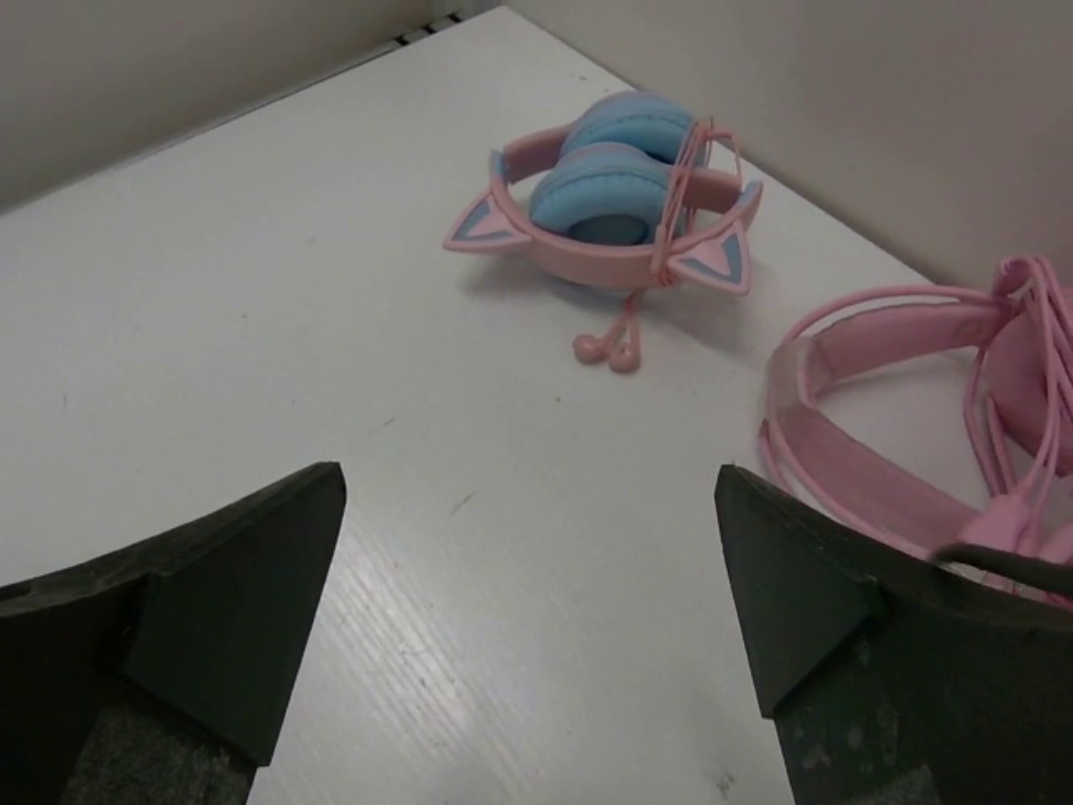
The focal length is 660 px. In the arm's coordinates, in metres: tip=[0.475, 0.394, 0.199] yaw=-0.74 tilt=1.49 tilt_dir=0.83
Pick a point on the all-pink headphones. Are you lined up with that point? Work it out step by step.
All-pink headphones: pixel (906, 420)
Where the gripper would land if lowered vertically: (536, 667)
Error right in the picture ≈ 0.200 m
Error up in the picture ≈ 0.128 m
Picture right, in the arm's axes = (cos(yaw), sin(yaw)) = (cos(-0.74), sin(-0.74)) = (0.738, -0.674)
Picture up, in the arm's axes = (-sin(yaw), cos(yaw)) = (0.674, 0.738)
Move = error right * picture right + error up * picture up = 0.200 * (0.738, -0.674) + 0.128 * (0.674, 0.738) = (0.234, -0.040) m
Target = tip + move = (0.475, 0.394) + (0.234, -0.040) = (0.709, 0.354) m
Length of the move = sqrt(0.234^2 + (-0.040)^2) = 0.237 m
Lined up (within 0.02 m)? 0.237 >= 0.02, so no
